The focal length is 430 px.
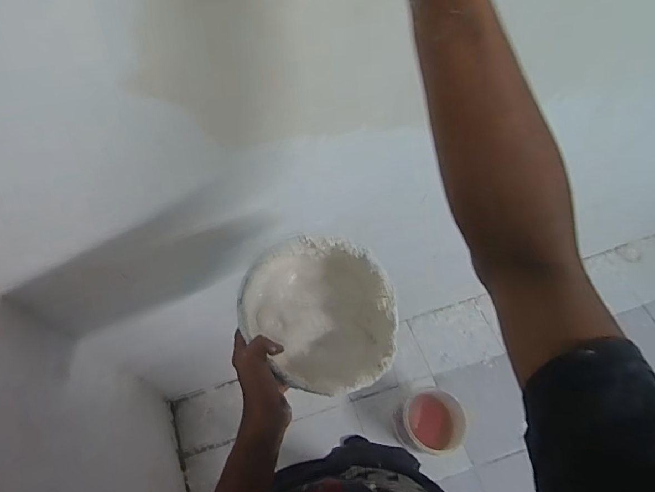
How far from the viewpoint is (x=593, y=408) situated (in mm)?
263

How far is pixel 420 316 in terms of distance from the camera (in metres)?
1.56

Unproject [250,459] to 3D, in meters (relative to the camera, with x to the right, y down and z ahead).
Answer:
(-0.079, 0.216, 0.426)

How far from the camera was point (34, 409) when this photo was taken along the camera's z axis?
58.1 centimetres

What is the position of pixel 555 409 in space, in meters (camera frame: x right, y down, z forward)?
(0.138, 0.100, 0.275)

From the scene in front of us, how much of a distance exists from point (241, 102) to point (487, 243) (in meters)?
0.27

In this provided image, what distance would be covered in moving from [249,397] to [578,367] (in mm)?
302

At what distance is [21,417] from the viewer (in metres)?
0.55

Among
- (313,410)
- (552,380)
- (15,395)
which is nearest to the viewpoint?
(552,380)

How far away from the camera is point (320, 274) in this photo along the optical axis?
57.7 cm

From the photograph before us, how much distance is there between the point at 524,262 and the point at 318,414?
1.22 meters

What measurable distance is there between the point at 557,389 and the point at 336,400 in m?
1.20

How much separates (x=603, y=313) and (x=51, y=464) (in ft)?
2.34

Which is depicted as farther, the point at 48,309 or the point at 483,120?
the point at 48,309

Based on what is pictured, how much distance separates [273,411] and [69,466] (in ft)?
1.46

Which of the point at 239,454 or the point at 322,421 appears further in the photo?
the point at 322,421

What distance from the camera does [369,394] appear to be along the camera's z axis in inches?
54.87

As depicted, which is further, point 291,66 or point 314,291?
point 314,291

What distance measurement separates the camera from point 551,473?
273 millimetres

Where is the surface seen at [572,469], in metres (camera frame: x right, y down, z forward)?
(0.143, 0.132, 0.266)

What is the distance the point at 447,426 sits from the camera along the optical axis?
4.377ft

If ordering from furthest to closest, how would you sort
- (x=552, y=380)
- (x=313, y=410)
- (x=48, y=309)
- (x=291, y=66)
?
(x=313, y=410)
(x=48, y=309)
(x=291, y=66)
(x=552, y=380)

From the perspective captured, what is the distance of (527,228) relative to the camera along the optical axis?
29.6cm
